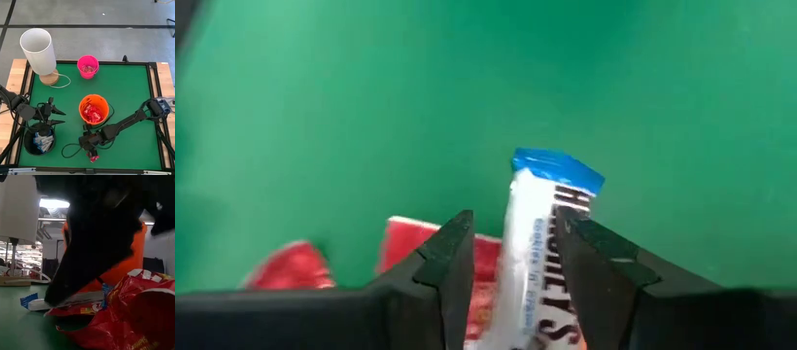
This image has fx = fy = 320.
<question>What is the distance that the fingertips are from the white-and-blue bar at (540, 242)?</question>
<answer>0.5 inches</answer>
